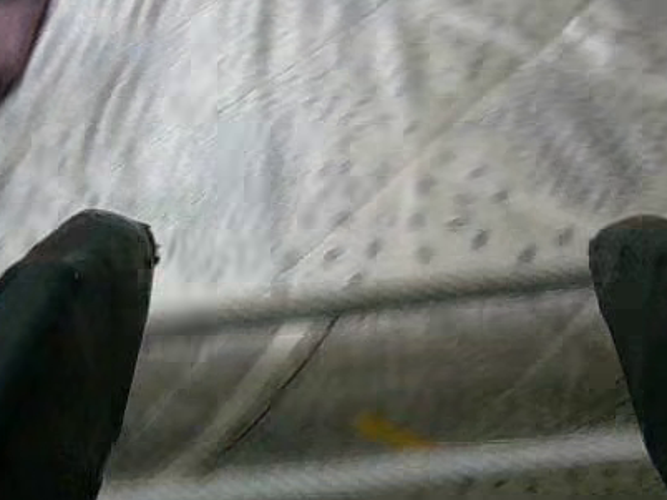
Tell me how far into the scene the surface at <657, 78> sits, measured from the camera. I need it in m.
about 0.306 meters

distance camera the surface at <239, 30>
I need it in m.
about 0.368 meters

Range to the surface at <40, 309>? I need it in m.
about 0.067 meters

